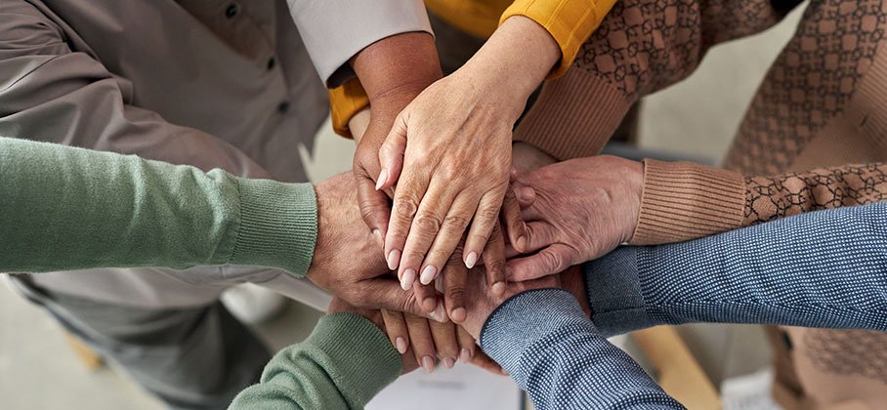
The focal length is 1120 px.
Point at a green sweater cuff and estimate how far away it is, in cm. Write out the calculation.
Location: (276, 225)
Edges: (272, 181), (282, 268)
Apparent size = sqrt((282 - 272)^2 + (268 - 181)^2) = 88 px
True size ≈ 7.3 cm
Depth = focal length * true size / apparent size = 1120 * 7.3 / 88 = 92.9 cm
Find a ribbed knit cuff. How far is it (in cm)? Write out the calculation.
Location: (688, 202)
Edges: (640, 212), (744, 191)
Apparent size = sqrt((744 - 640)^2 + (212 - 191)^2) = 106 px
True size ≈ 9.1 cm
Depth = focal length * true size / apparent size = 1120 * 9.1 / 106 = 96.2 cm
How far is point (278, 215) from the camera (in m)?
0.919
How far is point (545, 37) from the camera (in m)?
0.955
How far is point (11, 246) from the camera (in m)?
0.804
